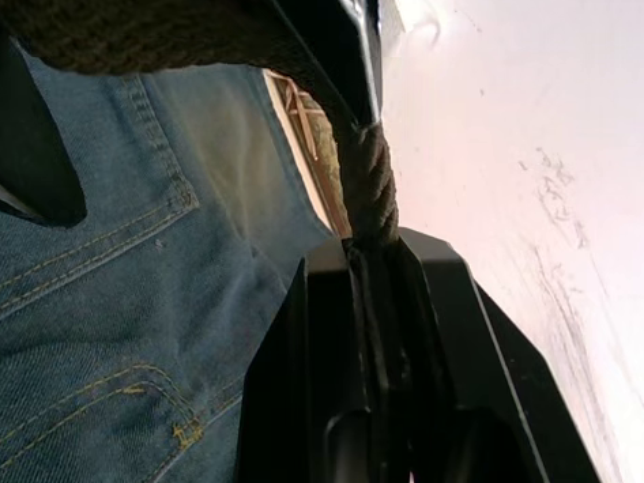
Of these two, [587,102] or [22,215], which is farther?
[587,102]

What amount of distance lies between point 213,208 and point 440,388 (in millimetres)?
265

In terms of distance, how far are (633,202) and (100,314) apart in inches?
19.68

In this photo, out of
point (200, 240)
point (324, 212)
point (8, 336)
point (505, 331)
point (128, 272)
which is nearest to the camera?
point (505, 331)

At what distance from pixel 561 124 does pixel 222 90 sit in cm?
34.8

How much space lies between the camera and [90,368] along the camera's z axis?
7.17 inches

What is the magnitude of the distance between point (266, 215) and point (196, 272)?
12.4 cm

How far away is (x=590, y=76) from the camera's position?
0.507 m

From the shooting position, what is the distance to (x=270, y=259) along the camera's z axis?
1.197 feet

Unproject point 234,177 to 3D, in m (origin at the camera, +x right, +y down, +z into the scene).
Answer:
(-0.058, -0.043, 0.357)

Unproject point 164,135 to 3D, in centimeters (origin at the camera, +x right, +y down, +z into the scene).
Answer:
(-8.5, -5.7, 28.6)

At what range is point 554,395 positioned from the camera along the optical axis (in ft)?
0.204

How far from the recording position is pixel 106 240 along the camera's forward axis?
214 millimetres

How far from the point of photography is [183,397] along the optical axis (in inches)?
8.88

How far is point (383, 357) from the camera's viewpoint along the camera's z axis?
65 mm

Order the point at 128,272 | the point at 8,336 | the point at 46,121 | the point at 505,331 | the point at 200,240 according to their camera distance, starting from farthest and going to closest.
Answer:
the point at 200,240
the point at 128,272
the point at 8,336
the point at 46,121
the point at 505,331

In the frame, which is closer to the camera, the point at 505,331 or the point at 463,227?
the point at 505,331

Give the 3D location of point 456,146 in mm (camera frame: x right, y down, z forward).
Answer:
(154, -109, 617)

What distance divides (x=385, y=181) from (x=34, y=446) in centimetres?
13.8

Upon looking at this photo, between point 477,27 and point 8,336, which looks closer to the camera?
point 8,336

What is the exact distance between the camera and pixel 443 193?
2.035ft

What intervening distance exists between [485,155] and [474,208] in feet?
0.200

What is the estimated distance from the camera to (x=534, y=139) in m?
0.571
